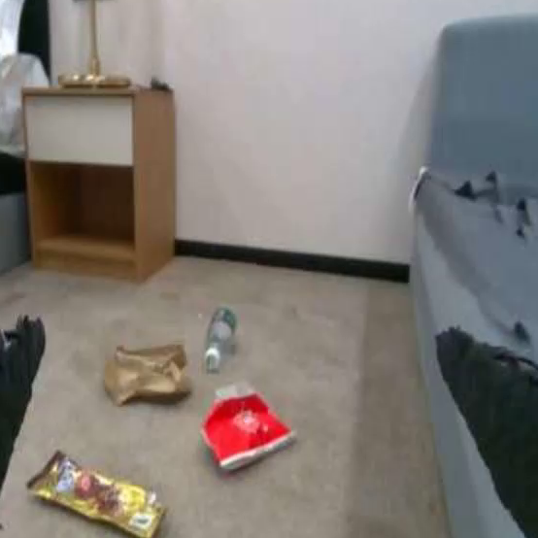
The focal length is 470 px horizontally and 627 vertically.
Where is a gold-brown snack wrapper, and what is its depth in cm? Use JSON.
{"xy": [125, 505], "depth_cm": 65.3}
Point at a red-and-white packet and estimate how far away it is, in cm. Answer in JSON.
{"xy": [242, 430], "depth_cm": 77.2}
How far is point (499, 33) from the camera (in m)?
1.21
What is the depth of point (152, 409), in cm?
89.4
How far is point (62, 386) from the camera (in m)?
0.95
